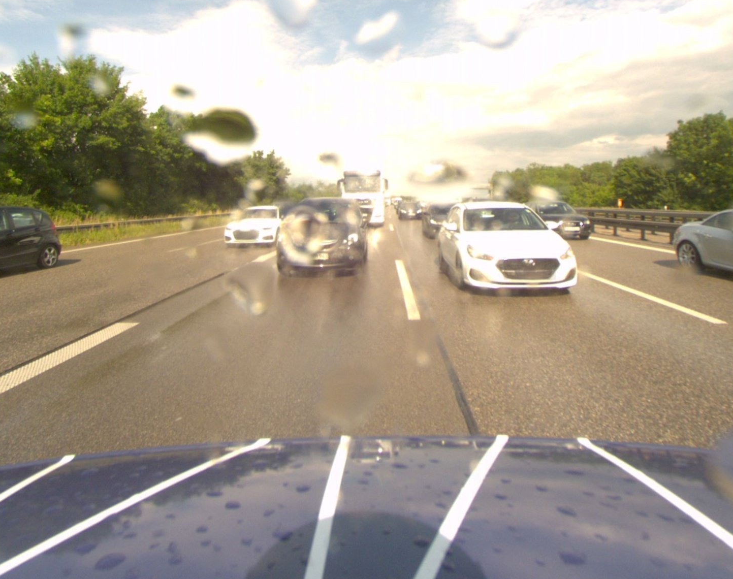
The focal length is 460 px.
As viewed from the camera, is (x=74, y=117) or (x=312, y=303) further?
(x=74, y=117)

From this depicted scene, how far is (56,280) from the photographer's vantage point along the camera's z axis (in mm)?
9990

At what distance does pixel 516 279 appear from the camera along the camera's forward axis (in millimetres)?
7477

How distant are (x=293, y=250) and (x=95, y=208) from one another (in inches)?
880

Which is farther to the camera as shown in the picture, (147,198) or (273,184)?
(273,184)

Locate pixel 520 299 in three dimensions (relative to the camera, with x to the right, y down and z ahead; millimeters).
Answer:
(2432, 116, 7652)

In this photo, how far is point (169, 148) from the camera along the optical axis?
33420mm

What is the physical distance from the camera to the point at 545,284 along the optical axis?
7.33 m

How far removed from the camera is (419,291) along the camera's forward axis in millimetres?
8449

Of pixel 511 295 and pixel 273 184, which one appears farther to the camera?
pixel 273 184

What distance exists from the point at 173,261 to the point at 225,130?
34068mm

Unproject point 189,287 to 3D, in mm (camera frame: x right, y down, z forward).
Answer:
(-3560, -61, 9211)

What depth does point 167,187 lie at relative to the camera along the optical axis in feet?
110

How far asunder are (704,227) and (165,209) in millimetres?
32015

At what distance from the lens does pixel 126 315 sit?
6941 millimetres

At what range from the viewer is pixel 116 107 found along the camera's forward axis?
74.3ft

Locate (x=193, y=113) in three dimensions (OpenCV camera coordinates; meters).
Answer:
(-14.25, -14.32, 35.31)

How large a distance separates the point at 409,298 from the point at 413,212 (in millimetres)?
28657

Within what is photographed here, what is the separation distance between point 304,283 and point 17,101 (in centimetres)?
2097

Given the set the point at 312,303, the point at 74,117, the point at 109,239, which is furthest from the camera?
the point at 74,117

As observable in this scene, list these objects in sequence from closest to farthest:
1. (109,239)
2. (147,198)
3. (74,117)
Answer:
(109,239), (74,117), (147,198)

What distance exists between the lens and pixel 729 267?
27.3ft

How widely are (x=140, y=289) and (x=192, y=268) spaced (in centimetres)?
264
